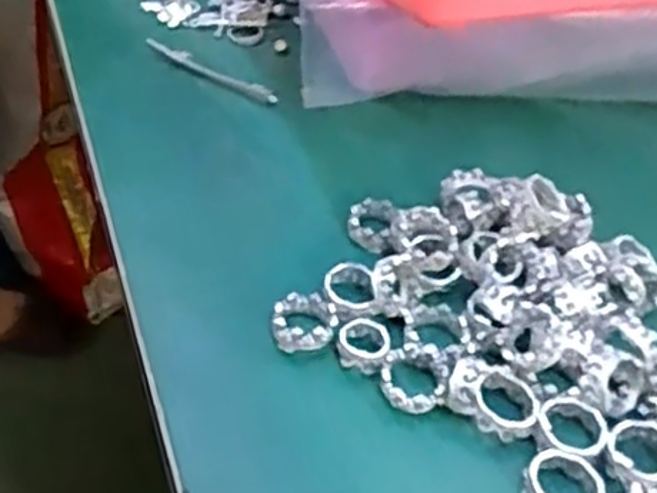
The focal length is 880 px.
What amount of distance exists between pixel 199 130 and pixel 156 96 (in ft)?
0.14

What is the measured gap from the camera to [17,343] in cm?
127.7

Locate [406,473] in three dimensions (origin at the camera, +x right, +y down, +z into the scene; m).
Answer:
(0.029, 0.089, 0.362)

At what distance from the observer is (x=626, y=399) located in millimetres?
393

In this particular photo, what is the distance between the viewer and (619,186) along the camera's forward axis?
52.8 cm

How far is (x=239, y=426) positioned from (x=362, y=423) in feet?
0.17

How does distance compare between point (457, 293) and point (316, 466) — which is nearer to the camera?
point (316, 466)

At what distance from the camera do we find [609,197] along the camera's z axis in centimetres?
52.5

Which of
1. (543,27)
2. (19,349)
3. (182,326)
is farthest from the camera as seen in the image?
(19,349)

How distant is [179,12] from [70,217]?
2.417ft

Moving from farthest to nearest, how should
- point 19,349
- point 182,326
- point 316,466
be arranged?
point 19,349 > point 182,326 > point 316,466

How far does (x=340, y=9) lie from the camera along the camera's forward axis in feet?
1.54

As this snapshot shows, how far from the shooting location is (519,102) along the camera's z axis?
555 mm

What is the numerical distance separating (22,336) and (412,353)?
3.337 feet

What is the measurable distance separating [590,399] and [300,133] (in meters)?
0.22

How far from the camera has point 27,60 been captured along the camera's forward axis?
1118 millimetres

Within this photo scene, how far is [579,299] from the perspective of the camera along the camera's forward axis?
0.41 meters

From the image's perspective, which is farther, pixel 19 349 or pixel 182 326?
pixel 19 349

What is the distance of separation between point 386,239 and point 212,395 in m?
0.12

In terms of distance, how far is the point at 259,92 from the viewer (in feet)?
1.74

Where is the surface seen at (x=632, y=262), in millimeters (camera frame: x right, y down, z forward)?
(138, 6, 429)

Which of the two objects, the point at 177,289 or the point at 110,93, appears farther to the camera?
the point at 110,93

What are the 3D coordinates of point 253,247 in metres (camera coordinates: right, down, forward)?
(-0.039, 0.000, 0.452)
